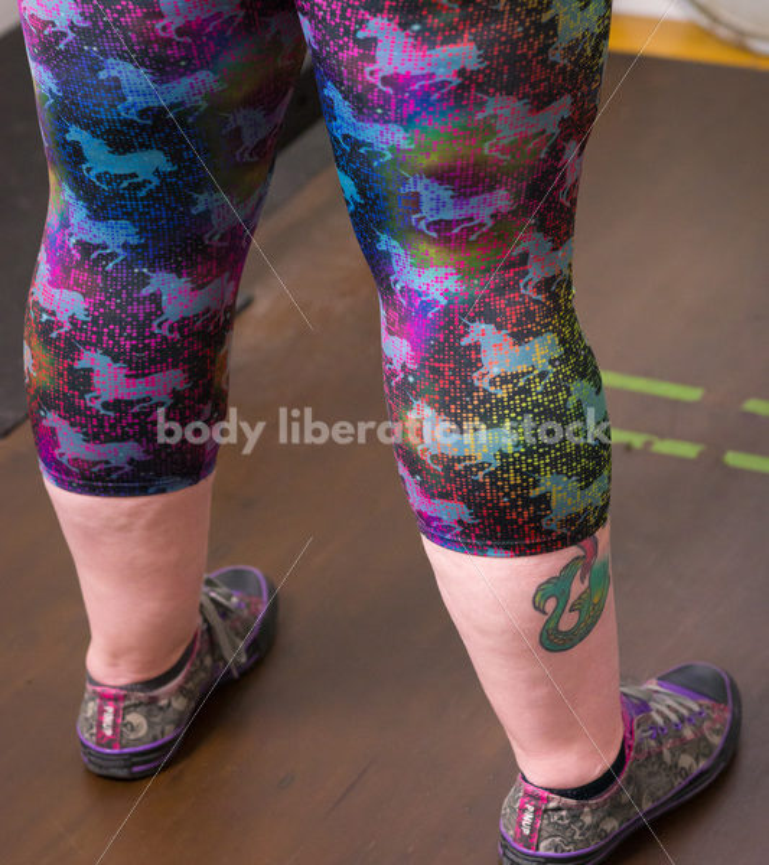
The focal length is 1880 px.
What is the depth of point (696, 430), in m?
1.857
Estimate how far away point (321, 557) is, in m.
1.729
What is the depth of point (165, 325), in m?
1.299
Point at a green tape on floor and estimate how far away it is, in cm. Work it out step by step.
Position in the image: (652, 387)
Edge pixels: (602, 376), (701, 395)
Size in pixels = √((701 - 602)² + (395 - 376)²) = 101 px
Real size ≈ 10.4 cm
Distance = focal length · real size / size in pixels = 1880 · 10.4 / 101 = 193.6 cm
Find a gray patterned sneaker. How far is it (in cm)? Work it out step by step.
Position in the image: (649, 776)
Edge pixels: (505, 862), (736, 686)
Size in pixels = √((736 - 505)² + (862 - 686)²) = 290 px
Real size ≈ 22.1 cm
Distance = focal length · real size / size in pixels = 1880 · 22.1 / 290 = 143.3 cm
